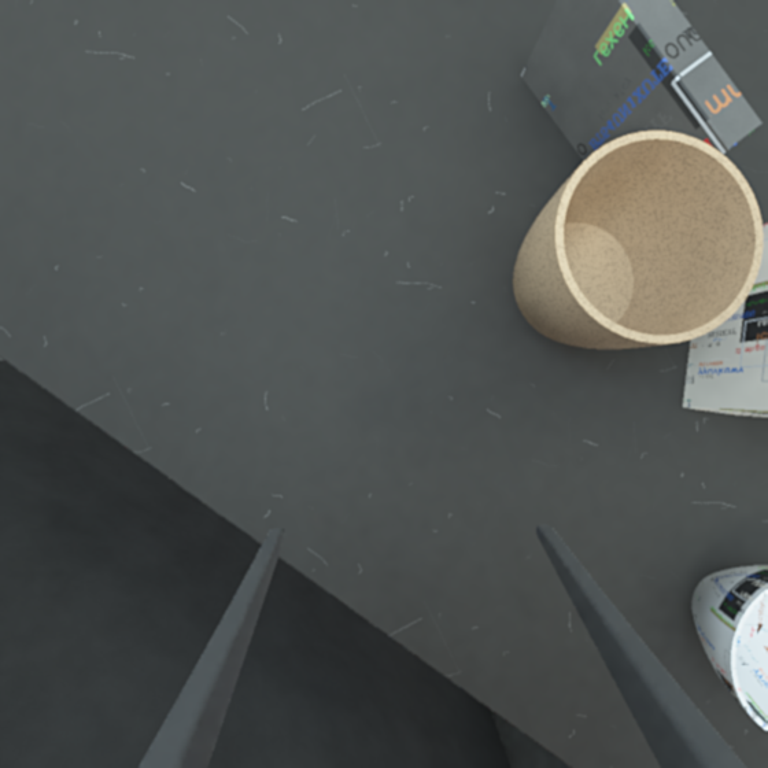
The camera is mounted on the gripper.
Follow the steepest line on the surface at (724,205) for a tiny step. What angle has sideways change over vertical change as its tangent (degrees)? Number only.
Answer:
1
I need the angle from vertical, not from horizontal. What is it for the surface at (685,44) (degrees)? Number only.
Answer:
90
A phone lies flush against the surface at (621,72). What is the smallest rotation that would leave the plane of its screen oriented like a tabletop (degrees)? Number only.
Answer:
90
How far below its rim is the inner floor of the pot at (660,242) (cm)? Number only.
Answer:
7.2
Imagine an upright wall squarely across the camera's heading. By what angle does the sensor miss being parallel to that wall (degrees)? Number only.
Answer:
88
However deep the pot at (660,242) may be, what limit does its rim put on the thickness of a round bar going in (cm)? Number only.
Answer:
9.7
